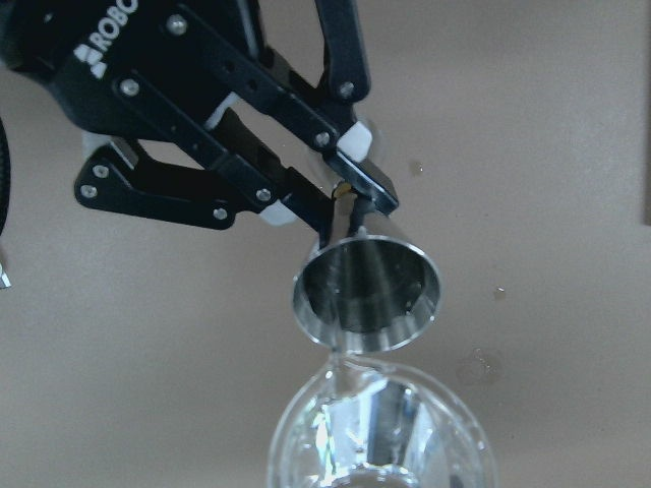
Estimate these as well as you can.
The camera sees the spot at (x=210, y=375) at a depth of 18.3 inches.
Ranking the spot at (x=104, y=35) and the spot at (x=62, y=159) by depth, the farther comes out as the spot at (x=62, y=159).
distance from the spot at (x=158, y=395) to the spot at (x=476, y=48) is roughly 17.0 inches
